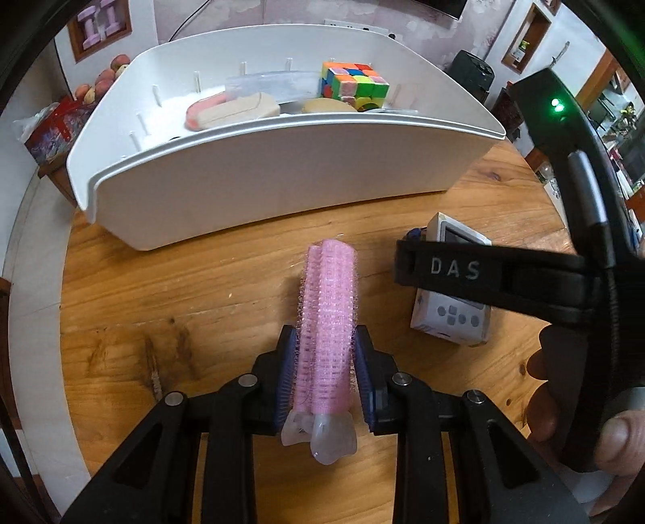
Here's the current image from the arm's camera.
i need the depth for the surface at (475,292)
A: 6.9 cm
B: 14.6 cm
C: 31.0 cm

A: 6.9 cm

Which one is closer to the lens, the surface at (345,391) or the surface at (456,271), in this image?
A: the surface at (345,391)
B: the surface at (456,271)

B: the surface at (456,271)

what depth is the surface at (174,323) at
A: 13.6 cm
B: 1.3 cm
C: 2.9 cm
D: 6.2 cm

A: 13.6 cm

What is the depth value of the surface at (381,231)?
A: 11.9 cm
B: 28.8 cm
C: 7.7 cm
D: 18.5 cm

D: 18.5 cm

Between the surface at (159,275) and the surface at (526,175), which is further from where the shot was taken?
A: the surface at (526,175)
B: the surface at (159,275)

A: the surface at (526,175)

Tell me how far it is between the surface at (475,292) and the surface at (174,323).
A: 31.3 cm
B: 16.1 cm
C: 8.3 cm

B: 16.1 cm

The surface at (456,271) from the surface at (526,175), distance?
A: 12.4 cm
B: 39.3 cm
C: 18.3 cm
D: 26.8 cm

B: 39.3 cm

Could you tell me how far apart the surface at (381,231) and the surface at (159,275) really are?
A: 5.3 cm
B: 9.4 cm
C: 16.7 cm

C: 16.7 cm

